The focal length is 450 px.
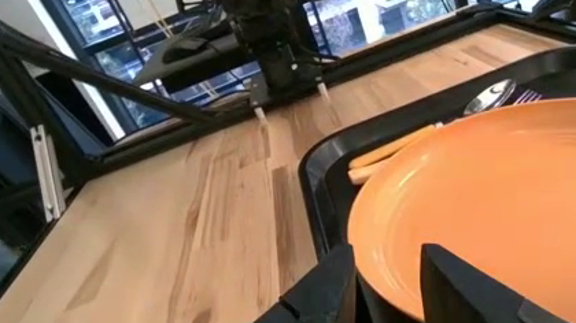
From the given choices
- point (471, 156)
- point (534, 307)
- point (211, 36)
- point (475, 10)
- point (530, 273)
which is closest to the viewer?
point (534, 307)

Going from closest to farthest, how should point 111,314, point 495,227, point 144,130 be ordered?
point 495,227 < point 111,314 < point 144,130

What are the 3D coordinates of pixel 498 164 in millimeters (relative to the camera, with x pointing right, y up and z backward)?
(178, -3, -356)

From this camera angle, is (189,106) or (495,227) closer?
(495,227)

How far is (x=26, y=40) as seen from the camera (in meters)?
0.697

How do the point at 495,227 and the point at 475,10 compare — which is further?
the point at 475,10

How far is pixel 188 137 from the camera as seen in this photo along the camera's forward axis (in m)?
0.764

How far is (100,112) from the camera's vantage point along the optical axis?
3553mm

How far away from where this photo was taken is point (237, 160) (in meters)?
0.611

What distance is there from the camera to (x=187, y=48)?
3.612 ft

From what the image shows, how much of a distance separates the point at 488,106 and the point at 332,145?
17.3cm

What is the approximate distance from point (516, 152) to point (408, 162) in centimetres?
9.5

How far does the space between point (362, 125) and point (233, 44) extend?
24.32 inches

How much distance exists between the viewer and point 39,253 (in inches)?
23.29

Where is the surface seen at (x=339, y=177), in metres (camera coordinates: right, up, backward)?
(0.054, -0.016, -0.458)

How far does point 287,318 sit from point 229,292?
0.318m

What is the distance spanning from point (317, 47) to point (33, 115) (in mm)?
466

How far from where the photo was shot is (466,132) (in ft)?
1.218

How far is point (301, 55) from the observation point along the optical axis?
736 mm

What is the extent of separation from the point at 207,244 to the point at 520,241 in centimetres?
29.1

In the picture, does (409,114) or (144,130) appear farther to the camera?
(144,130)

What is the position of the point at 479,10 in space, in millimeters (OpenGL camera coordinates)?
(331, 263, -743)

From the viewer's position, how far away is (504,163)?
13.98 inches
